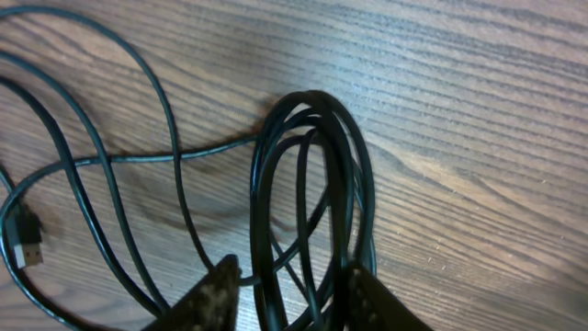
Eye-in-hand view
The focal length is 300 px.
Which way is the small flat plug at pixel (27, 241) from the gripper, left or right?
Relative to the gripper, the small flat plug at pixel (27, 241) is on the left.
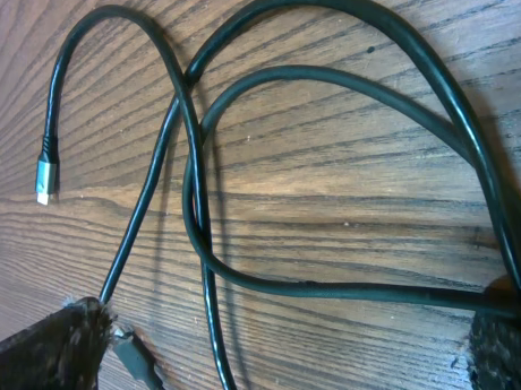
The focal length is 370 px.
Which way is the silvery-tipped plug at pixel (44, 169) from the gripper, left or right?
Relative to the gripper, the silvery-tipped plug at pixel (44, 169) is on the left.
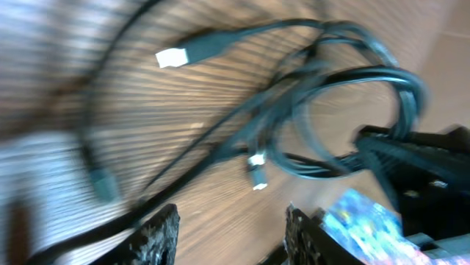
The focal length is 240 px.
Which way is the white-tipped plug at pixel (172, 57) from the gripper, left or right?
Relative to the gripper, the white-tipped plug at pixel (172, 57) is on the left.
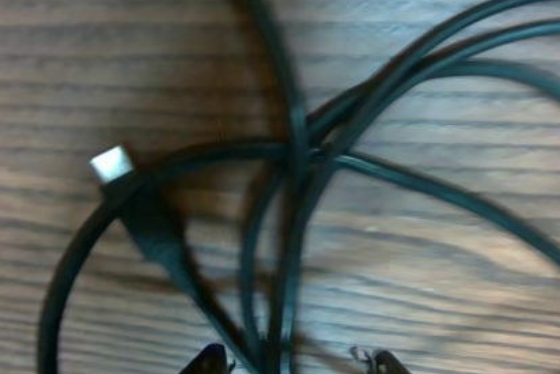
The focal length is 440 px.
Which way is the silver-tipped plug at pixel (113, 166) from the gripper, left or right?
Relative to the gripper, the silver-tipped plug at pixel (113, 166) is on the left.
